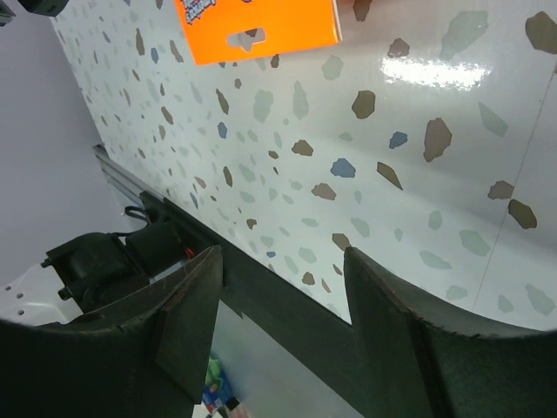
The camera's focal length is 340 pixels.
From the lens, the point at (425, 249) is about 0.184 meters away.
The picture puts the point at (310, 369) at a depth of 0.362 meters.
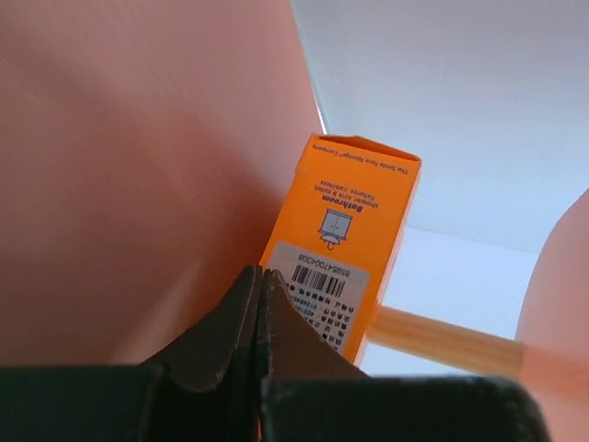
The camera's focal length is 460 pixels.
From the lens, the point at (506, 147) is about 0.435 meters away.
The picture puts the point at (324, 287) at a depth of 0.140 meters.
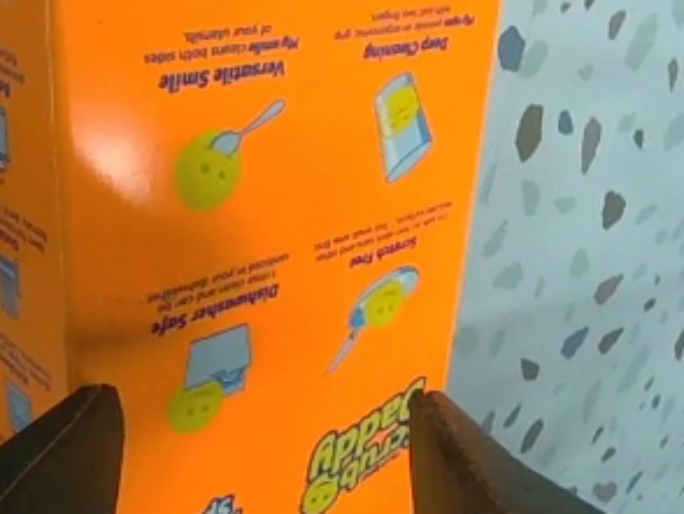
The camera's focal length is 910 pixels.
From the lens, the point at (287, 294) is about 0.175 meters away.
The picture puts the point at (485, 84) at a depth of 0.195 meters.
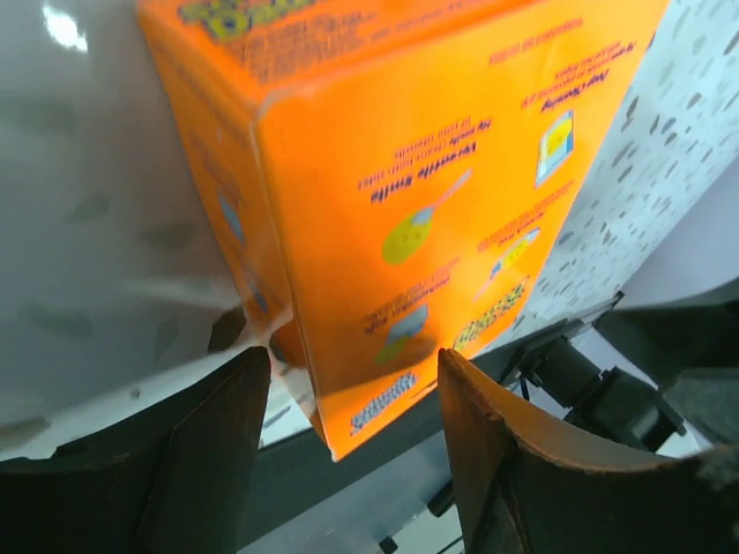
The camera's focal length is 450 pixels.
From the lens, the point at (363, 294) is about 0.094 meters away.
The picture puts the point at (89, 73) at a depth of 0.075 meters.
